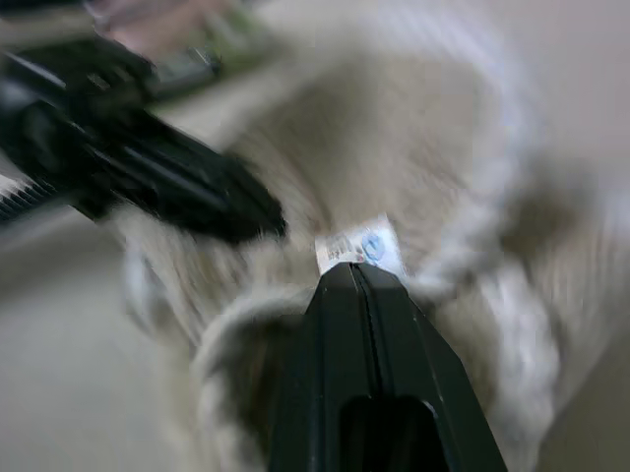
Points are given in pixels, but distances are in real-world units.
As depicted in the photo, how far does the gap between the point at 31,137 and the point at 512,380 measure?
156 millimetres

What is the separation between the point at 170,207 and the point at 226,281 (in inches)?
1.17

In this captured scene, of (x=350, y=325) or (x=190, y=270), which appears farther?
(x=190, y=270)

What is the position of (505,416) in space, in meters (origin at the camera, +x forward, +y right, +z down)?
(0.077, 0.039, 0.036)

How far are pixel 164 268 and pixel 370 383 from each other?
0.09 m

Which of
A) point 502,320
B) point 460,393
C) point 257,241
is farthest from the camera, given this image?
point 257,241

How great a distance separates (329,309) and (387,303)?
1.1cm

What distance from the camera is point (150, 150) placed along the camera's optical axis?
0.403ft

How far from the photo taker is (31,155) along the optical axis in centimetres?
13.0

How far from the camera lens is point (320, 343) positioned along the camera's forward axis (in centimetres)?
6.5

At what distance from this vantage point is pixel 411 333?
68mm

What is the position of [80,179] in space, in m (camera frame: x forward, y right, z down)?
(0.129, -0.077, -0.019)

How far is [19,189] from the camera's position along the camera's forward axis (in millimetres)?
130

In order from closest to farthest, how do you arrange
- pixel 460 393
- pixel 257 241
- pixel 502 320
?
pixel 460 393 → pixel 502 320 → pixel 257 241

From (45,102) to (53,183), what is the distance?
26mm

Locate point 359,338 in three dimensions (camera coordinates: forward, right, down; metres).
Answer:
(0.066, 0.009, 0.018)

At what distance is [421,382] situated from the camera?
6.0cm

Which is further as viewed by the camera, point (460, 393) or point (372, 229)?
point (372, 229)

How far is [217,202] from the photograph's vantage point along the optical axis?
0.12 metres

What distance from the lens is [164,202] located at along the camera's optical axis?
12.4 centimetres

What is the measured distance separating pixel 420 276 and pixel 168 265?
82mm

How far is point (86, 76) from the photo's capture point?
0.12 meters

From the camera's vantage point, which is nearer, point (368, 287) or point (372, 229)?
point (368, 287)
